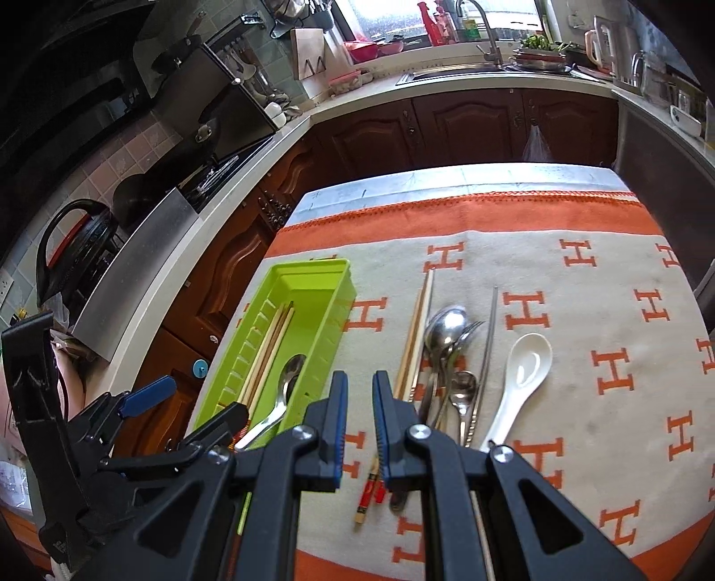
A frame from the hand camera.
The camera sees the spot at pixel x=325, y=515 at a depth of 188 millimeters.
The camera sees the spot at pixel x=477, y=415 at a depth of 198 millimeters.
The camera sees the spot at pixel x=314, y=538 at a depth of 175 millimeters.
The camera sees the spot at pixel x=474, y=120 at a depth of 664 millimeters.
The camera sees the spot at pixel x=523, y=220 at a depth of 301 millimeters.
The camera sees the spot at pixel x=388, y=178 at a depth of 479 millimeters.
